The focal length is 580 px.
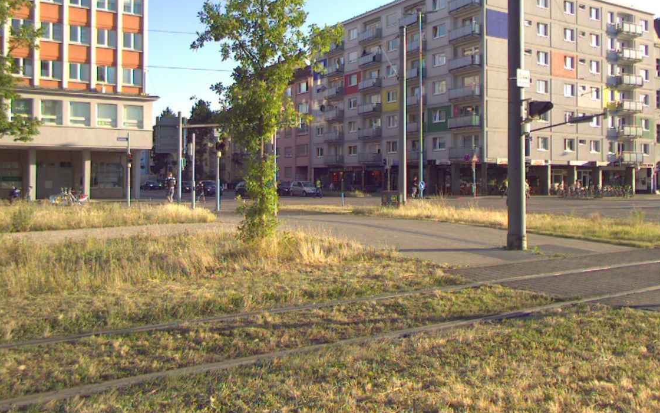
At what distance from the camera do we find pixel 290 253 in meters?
9.90

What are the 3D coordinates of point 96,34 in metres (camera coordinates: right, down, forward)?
(-20.33, -14.37, 48.40)

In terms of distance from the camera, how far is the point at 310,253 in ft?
33.5

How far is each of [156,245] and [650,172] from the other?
244 ft

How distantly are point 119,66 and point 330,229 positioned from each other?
37.3 meters

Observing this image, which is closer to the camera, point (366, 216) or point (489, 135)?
point (366, 216)

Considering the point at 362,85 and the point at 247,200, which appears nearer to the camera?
the point at 247,200

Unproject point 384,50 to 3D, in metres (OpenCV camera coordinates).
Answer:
(6.25, -17.33, 66.78)

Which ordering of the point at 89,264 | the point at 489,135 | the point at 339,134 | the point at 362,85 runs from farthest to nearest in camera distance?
the point at 339,134 > the point at 362,85 > the point at 489,135 > the point at 89,264

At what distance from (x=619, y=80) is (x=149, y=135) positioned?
5233cm

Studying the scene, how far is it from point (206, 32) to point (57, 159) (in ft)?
145

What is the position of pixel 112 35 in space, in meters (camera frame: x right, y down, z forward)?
(-17.44, -13.14, 44.70)

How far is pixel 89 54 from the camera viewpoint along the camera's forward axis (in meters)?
43.6

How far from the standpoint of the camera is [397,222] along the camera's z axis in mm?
16143

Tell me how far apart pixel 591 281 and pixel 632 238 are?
5.80 m

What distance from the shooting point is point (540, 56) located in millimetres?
61525

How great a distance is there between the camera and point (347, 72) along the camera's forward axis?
73.1 meters

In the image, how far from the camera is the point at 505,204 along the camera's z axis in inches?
486

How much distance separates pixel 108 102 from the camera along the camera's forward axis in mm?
44765

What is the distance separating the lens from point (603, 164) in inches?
2812

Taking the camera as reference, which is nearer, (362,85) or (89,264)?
(89,264)

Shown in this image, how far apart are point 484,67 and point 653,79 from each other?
2997 centimetres

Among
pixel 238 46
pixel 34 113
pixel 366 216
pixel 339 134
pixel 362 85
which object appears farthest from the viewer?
pixel 339 134
